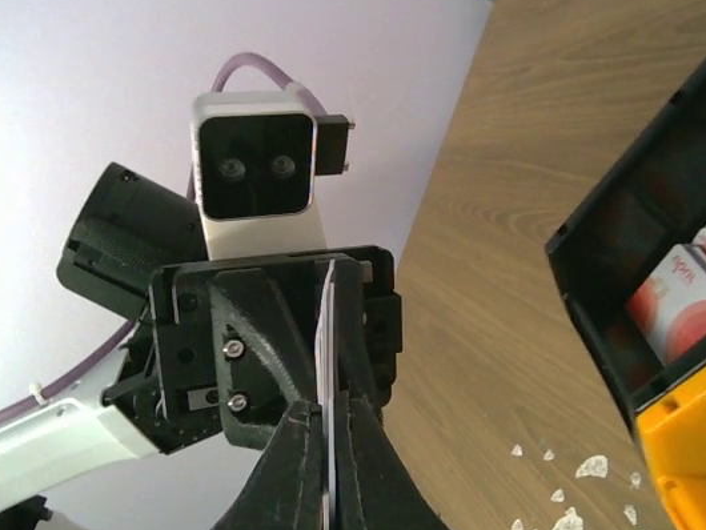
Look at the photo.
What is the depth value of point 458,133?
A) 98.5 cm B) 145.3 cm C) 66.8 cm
C
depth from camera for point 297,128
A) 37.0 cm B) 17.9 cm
B
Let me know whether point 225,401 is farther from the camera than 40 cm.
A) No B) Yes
A
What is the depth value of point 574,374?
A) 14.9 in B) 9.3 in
A
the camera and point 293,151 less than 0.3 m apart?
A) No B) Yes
B
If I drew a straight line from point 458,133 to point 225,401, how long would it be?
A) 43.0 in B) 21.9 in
B
